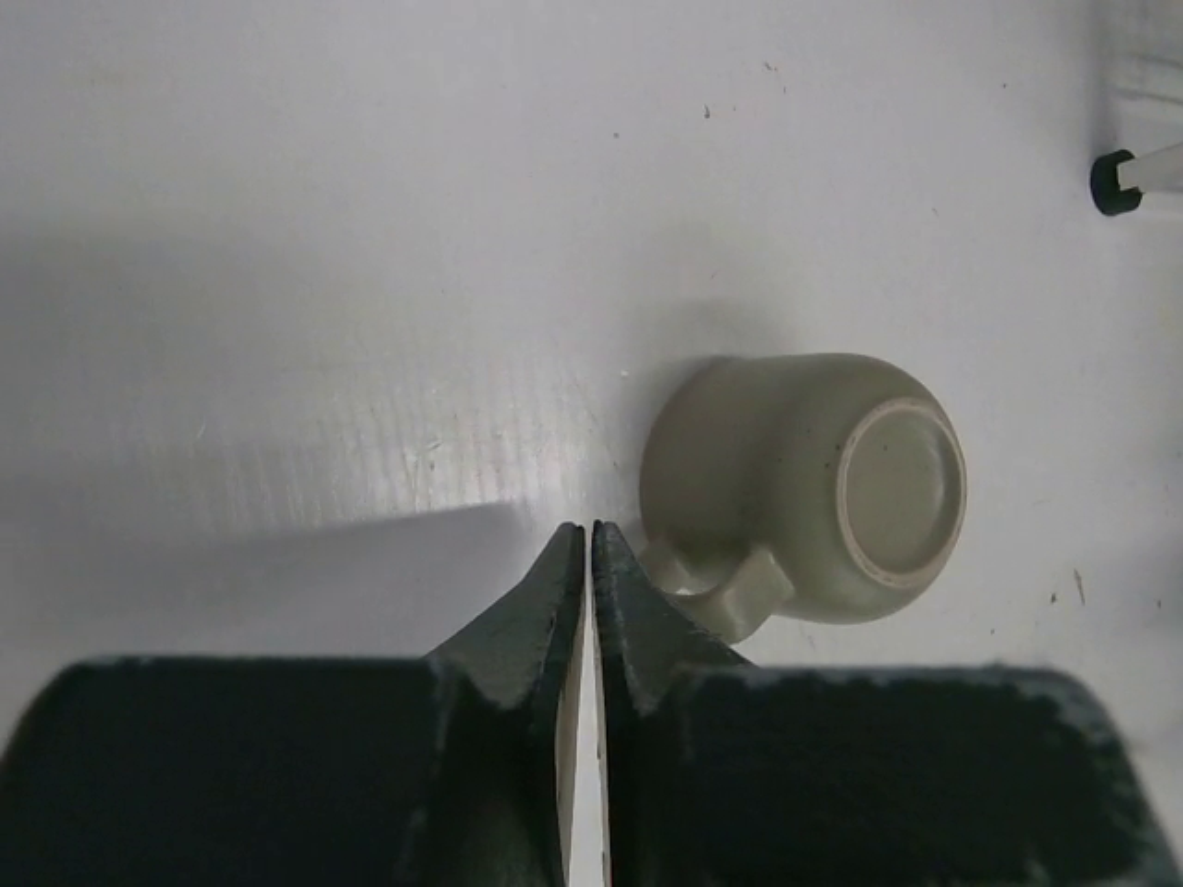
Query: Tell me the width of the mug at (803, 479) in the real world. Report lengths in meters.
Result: 0.07 meters
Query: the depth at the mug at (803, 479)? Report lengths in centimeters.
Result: 14 centimeters
